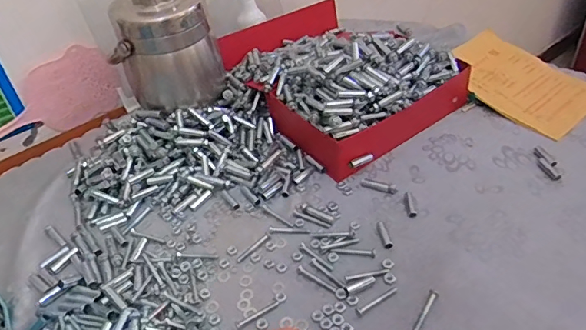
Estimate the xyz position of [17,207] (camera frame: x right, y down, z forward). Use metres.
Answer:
(-0.427, 0.065, 0.714)

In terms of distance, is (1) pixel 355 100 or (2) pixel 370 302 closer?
(2) pixel 370 302

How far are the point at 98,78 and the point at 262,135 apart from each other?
1.128 feet

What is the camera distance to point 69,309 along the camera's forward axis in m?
0.554

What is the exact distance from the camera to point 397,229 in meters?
0.603

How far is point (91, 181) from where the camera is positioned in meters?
0.710

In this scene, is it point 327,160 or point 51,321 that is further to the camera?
point 327,160

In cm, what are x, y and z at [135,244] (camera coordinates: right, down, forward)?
(-21.5, 10.8, 62.7)

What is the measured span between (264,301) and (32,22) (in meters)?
0.591

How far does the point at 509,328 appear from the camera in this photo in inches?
19.44

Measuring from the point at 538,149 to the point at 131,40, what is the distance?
64.9cm

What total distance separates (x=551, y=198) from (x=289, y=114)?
1.292 feet

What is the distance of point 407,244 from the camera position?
0.581 m

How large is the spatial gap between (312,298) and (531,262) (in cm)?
27.3

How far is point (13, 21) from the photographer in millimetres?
734

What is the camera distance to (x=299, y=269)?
57.1cm

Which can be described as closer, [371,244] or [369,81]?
[371,244]

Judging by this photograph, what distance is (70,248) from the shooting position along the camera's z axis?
630 mm

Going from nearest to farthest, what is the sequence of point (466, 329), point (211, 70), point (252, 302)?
1. point (466, 329)
2. point (252, 302)
3. point (211, 70)

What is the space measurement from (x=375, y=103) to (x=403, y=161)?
0.111m

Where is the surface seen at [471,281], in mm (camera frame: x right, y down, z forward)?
(212, 138, 534)

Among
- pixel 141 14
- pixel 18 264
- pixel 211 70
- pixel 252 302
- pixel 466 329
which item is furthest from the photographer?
pixel 211 70

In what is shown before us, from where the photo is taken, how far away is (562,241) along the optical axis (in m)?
0.567
